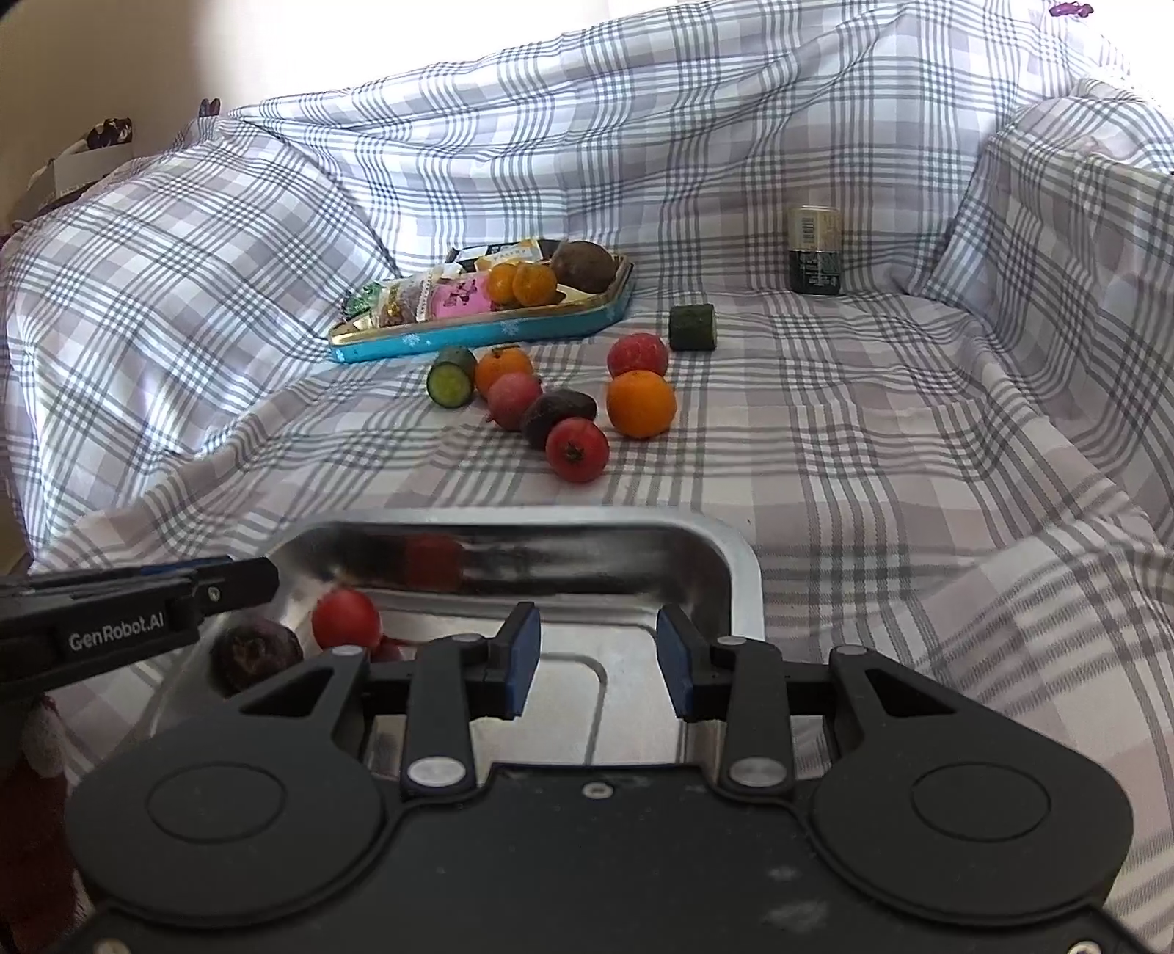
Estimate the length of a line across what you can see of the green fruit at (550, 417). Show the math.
True span ≈ 4.4 cm
Endpoints: (522, 434), (588, 395)
Span in the image = sqrt((588 - 522)^2 + (434 - 395)^2) = 77 px
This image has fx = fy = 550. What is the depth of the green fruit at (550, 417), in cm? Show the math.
Distance = focal length * true span / span in the image = 550 * 4.4 / 77 = 31.4 cm
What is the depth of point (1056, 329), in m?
0.295
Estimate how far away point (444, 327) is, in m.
0.472
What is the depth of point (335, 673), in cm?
7.6
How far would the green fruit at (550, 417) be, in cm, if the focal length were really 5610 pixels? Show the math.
Distance = focal length * true span / span in the image = 5610 * 4.4 / 77 = 320.6 cm
